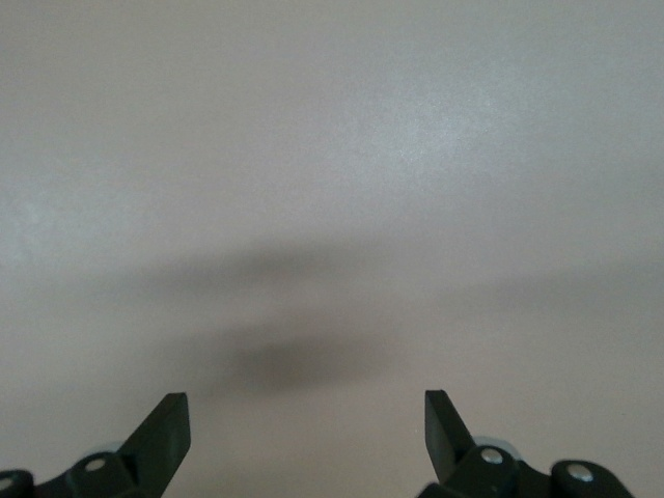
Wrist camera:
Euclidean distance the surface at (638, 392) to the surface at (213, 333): 35 centimetres
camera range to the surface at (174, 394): 14 centimetres
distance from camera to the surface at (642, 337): 32 centimetres
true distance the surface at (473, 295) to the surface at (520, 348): 6 centimetres
